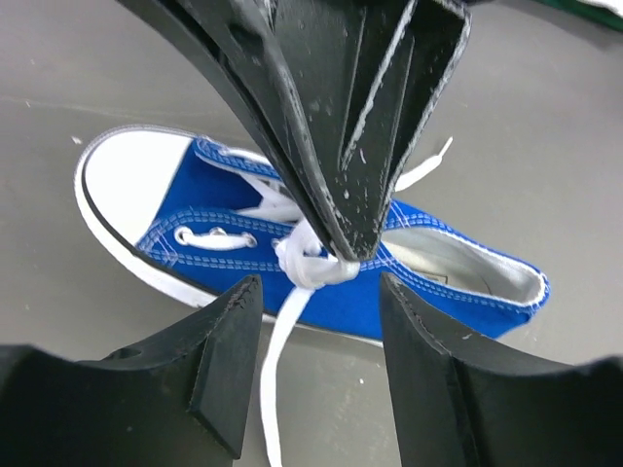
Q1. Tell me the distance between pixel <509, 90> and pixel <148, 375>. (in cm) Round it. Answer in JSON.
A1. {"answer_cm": 36}

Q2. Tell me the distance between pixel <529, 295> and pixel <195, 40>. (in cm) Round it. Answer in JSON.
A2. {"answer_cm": 18}

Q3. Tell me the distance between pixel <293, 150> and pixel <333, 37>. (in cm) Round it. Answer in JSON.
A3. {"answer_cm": 3}

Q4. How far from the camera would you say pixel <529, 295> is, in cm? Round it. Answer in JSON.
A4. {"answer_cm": 18}

